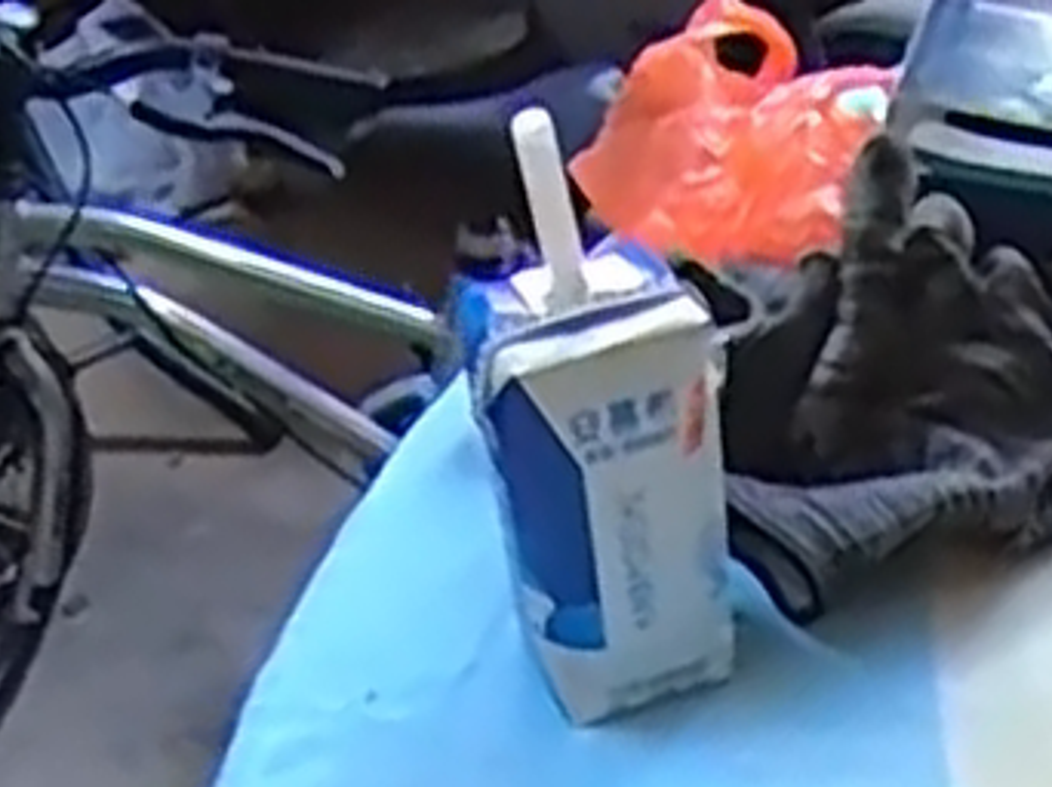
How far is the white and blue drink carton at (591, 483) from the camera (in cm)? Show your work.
Endpoints: (541, 263), (641, 706)
True size ≈ 10.4 cm
Apparent size = √((641 - 541)² + (706 - 263)²) = 454 px
Focal length ≈ 1890 px
Distance from the camera = focal length · true size / apparent size = 1890 · 10.4 / 454 = 43.3 cm
